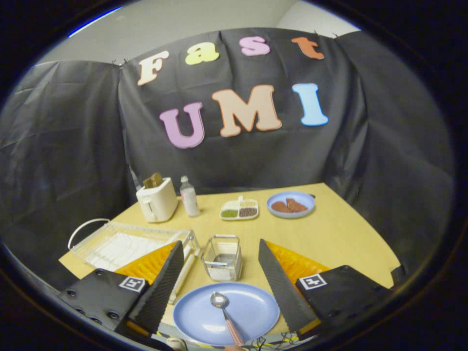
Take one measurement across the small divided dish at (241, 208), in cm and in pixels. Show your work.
Physical size: about 15.7 cm
Opposite edges: (221, 208), (258, 208)
Size in the image = 258 - 221 = 37 px
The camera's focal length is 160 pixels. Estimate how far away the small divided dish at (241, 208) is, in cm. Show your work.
Distance = focal length * physical size / size in the image = 160 * 15.7 / 37 = 67.9 cm
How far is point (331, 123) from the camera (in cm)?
70.7
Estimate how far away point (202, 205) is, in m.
0.75
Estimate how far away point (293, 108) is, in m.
0.76
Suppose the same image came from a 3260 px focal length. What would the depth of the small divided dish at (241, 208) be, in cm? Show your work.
Distance = focal length * physical size / size in the image = 3260 * 15.7 / 37 = 1383.3 cm
